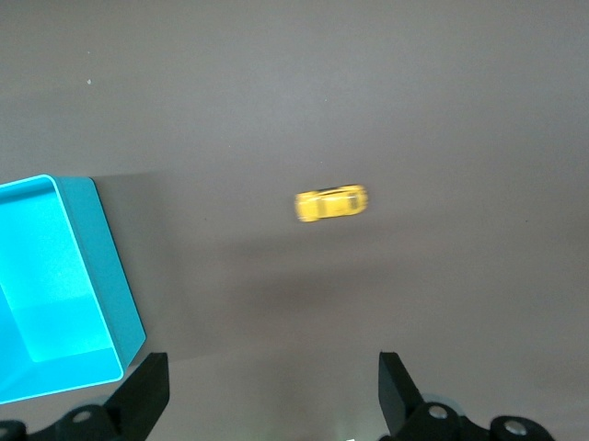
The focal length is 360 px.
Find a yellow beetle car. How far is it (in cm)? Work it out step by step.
Position in the image: (348, 199)
Edge pixels: (295, 208), (366, 197)
Size in the image = √((366 - 295)² + (208 - 197)²) = 72 px
Actual size ≈ 11.6 cm
Distance = focal length · actual size / size in the image = 360 · 11.6 / 72 = 58.0 cm
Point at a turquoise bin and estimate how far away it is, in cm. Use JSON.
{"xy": [72, 334], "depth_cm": 63.1}
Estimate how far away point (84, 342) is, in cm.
63.4
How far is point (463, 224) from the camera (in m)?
0.582
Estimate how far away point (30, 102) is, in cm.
55.5
